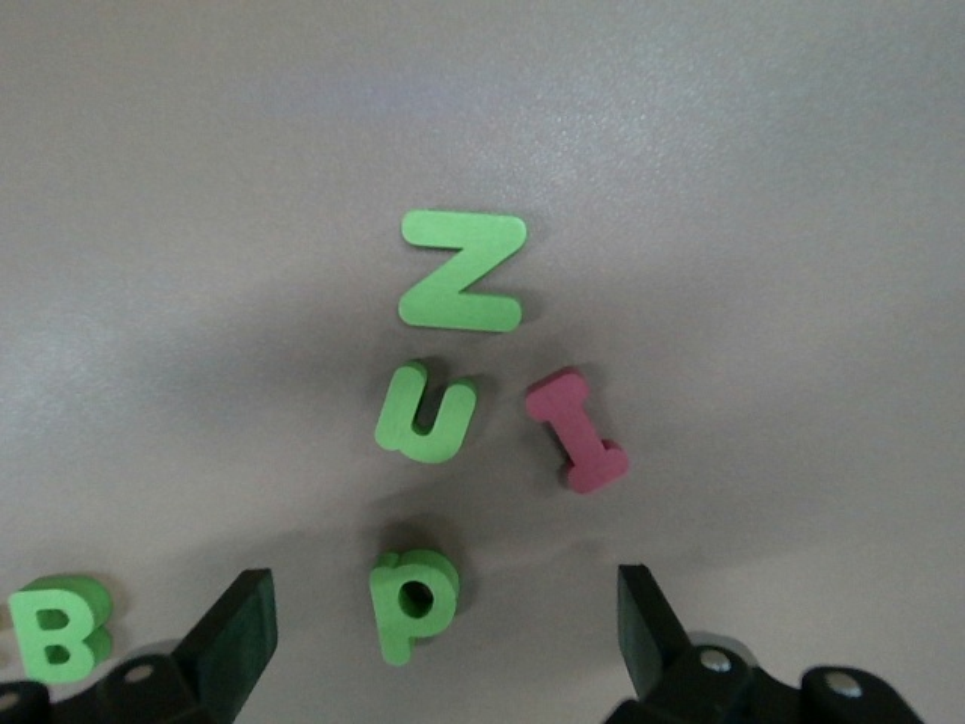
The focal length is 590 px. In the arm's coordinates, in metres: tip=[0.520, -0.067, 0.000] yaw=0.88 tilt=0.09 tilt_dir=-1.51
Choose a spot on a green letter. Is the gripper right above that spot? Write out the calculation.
Green letter: at (438, 302)
Where the gripper would land: (448, 571)
Gap right in the image ≈ -0.001 m
Gap up in the image ≈ 0.077 m
Image right, in the arm's axes = (cos(yaw), sin(yaw)) = (cos(0.88), sin(0.88)) = (0.637, 0.771)
Image up, in the arm's axes = (-sin(yaw), cos(yaw)) = (-0.771, 0.637)
Move = gap right * image right + gap up * image up = -0.001 * (0.637, 0.771) + 0.077 * (-0.771, 0.637) = (-0.060, 0.048) m
Goal = tip + move = (0.520, -0.067) + (-0.060, 0.048) = (0.460, -0.019) m
Length of the move = sqrt((-0.060)^2 + 0.048^2) = 0.077 m
Lined up (within 0.02 m)? 0.077 >= 0.02, so no
